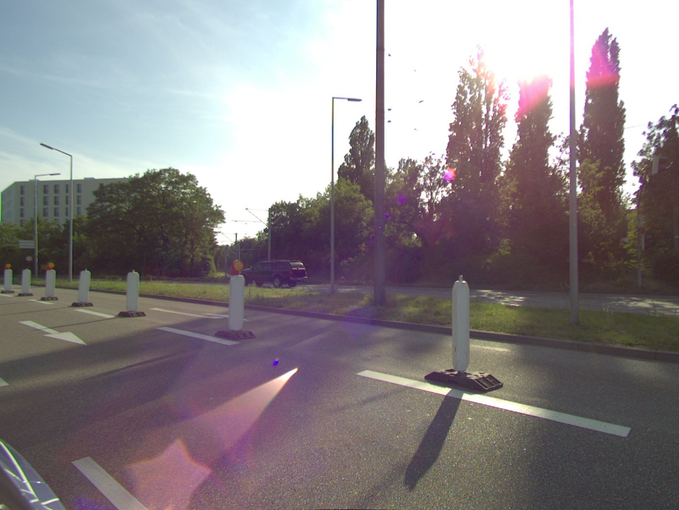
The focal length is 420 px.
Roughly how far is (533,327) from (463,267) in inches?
909

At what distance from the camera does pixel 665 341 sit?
6.21 m

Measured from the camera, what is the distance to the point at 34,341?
8308mm

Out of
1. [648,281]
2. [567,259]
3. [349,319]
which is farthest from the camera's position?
[567,259]

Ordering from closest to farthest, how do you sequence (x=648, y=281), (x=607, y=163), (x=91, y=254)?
1. (x=648, y=281)
2. (x=607, y=163)
3. (x=91, y=254)

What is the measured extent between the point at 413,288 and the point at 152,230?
116 ft

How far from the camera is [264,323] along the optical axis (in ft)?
33.1

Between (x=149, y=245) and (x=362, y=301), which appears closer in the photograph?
(x=362, y=301)

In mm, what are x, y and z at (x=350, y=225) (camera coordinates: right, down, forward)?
(1184, -3059, 44252)

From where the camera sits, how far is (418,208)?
34.7 m

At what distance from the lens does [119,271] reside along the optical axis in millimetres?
58620

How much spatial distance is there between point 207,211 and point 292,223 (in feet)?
35.3

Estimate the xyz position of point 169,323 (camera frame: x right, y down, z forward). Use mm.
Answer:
(-4175, 1626, 10526)

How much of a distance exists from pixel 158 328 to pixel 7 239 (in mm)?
84677

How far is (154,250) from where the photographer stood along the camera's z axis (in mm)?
60376

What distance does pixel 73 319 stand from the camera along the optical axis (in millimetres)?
11696

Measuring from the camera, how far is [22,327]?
10.3 meters

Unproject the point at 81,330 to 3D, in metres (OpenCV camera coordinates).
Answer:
(-5.72, 1.63, 9.58)

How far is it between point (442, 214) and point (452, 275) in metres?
5.38

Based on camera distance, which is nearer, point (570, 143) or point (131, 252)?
point (570, 143)

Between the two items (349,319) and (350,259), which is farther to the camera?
(350,259)

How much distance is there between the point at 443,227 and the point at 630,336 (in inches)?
1142

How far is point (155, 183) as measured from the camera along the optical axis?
4999cm
